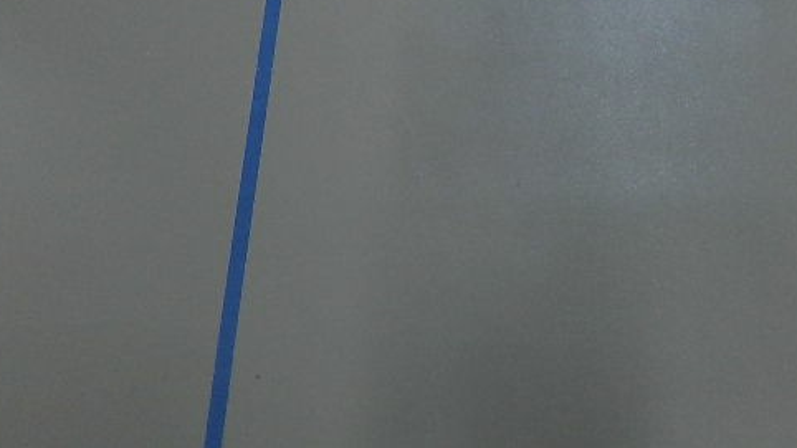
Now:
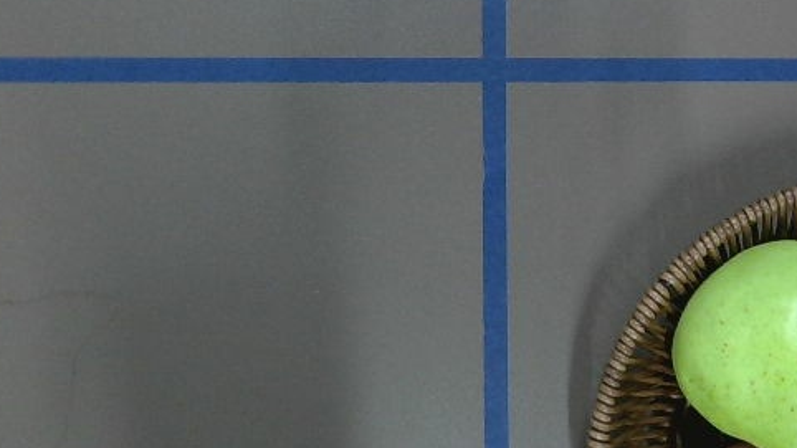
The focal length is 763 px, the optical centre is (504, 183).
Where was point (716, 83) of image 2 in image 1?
out of view
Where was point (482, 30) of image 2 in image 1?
out of view
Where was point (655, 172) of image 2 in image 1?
out of view
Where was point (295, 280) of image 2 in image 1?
out of view
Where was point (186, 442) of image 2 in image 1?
out of view
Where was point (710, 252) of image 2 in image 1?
out of view
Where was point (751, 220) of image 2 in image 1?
out of view
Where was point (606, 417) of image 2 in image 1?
out of view
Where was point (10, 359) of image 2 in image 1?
out of view
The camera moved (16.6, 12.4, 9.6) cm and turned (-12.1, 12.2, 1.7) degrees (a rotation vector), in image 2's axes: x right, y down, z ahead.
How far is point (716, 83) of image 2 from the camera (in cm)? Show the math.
In image 1: out of view, so can't triangulate
Depth by eye ≈ 32.6 cm
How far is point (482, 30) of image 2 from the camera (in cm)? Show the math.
In image 1: out of view, so can't triangulate
Depth by eye ≈ 31.9 cm
